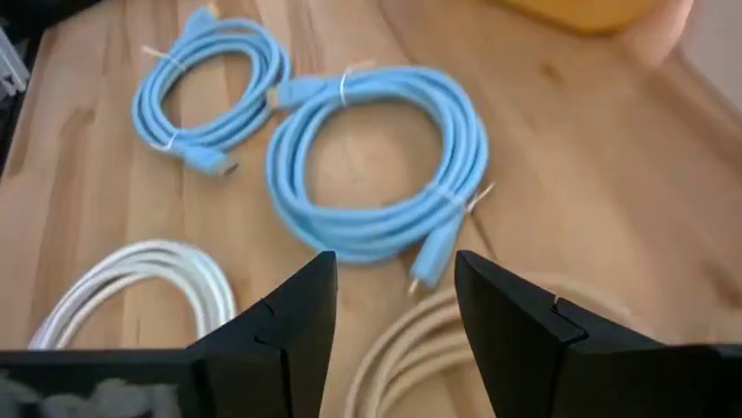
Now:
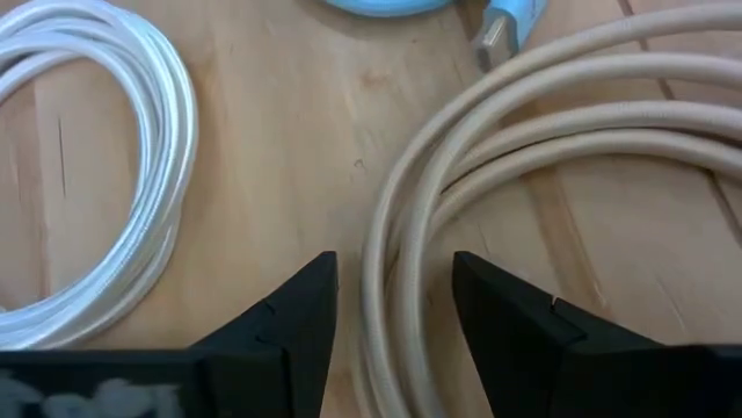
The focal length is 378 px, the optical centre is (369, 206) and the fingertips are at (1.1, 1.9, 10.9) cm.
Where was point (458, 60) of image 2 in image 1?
[402, 291]
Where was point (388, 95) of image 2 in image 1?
[360, 312]
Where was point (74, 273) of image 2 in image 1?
out of view
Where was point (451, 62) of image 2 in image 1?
[398, 292]
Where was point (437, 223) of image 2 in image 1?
[386, 404]
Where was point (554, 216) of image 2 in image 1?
[462, 400]
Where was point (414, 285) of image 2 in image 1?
out of view
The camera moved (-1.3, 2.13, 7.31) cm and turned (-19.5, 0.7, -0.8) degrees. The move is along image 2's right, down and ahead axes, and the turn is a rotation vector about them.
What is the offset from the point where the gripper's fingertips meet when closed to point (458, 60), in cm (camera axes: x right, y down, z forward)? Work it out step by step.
In image 1: (402, 291)
Lens distortion: small
With the camera's turn undone = (402, 291) rotated by (19.5, -0.7, 0.8) degrees = (396, 161)
Parallax in y = 161 − 60 = 101 px
Pixels from centre = 161 − 206 = -45 px
Depth = (focal length × move down − pixels from centre × move ahead) / parallax = (378 × 2.13 − (-45) × 7.31) / 101 = (805.14 − (-328.95)) / 101 = 1134.09 / 101 = 11.2 cm
Right of the camera = (x − centre x) × depth / focal length = (458 − 369) × 11.2 / 378 = 2.6 cm
Down from the camera = (y − centre y) × depth / focal length = (60 − 206) × 11.2 / 378 = -4.3 cm
Offset = (right, down, depth) − fingertips = (2.6, -4.3, 11.2) − (1.1, 1.9, 10.9) = (1.5, -6.2, 0.3) cm
If I closed now, would that point be between the fingertips? no
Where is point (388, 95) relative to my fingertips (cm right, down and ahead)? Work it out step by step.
In image 1: (360, 312)
Lens distortion: small
With the camera's turn undone = (360, 312) rotated by (19.5, -0.7, 0.8) degrees = (355, 181)
Parallax in y = 181 − 95 = 86 px
Pixels from centre = 181 − 206 = -25 px
Depth = (focal length × move down − pixels from centre × move ahead) / parallax = (378 × 2.13 − (-25) × 7.31) / 86 = (805.14 − (-182.75)) / 86 = 987.89 / 86 = 11.5 cm
Right of the camera = (x − centre x) × depth / focal length = (388 − 369) × 11.5 / 378 = 0.6 cm
Down from the camera = (y − centre y) × depth / focal length = (95 − 206) × 11.5 / 378 = -3.4 cm
Offset = (right, down, depth) − fingertips = (0.6, -3.4, 11.5) − (1.1, 1.9, 10.9) = (-0.5, -5.3, 0.6) cm
If I closed now, would that point be between the fingertips? no
